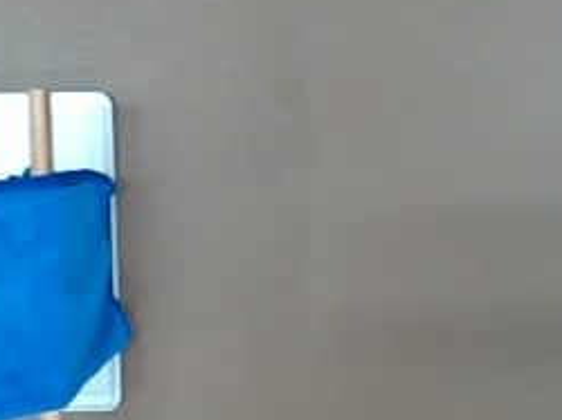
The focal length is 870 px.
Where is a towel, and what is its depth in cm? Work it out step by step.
Pixel: (39, 317)
Opposite edges: (29, 176), (45, 411)
Apparent size = sqrt((45 - 29)**2 + (411 - 176)**2) = 236 px
Actual size ~ 15.1 cm
Depth = focal length * actual size / apparent size = 870 * 15.1 / 236 = 55.7 cm
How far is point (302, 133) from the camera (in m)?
0.657
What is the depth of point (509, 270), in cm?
67.0
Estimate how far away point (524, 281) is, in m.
0.671
